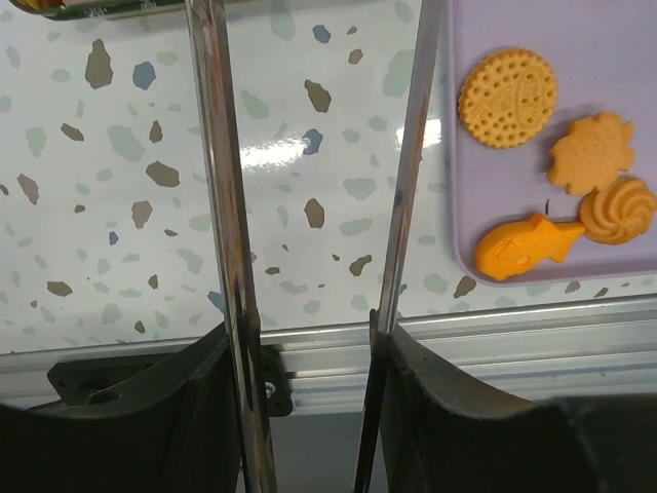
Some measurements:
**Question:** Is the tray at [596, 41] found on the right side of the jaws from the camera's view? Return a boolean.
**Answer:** True

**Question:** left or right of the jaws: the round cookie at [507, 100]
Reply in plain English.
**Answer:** Relative to the gripper, the round cookie at [507, 100] is on the right.

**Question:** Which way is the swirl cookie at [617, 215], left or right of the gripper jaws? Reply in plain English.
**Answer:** To line up with the swirl cookie at [617, 215], the gripper must shift right.

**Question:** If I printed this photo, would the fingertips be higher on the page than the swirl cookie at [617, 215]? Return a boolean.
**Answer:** False.

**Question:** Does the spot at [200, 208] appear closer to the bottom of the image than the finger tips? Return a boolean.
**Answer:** False.

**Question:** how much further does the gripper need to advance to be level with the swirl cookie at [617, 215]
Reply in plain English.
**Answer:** Looking down the gripper's axis, the fingertips are behind the swirl cookie at [617, 215] by 0.084 m.

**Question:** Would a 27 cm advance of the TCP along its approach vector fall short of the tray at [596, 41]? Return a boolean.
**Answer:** False

